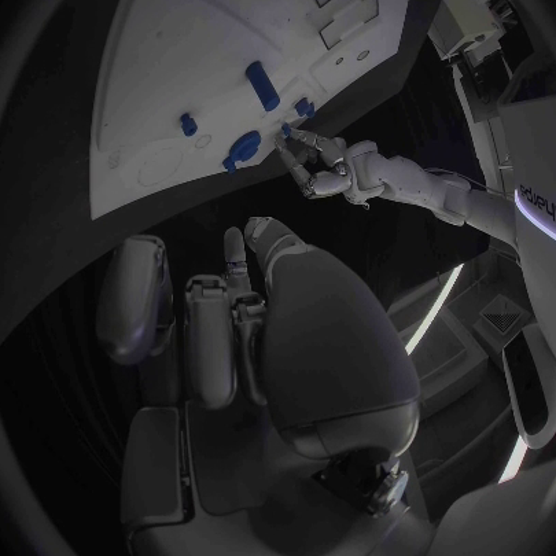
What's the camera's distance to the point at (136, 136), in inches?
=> Around 4 in
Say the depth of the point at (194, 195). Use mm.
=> Around 349 mm
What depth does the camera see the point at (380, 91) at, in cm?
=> Around 38 cm
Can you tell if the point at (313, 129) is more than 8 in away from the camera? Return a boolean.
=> True
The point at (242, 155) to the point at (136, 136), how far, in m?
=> Around 0.20 m
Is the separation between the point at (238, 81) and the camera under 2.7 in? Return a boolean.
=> False
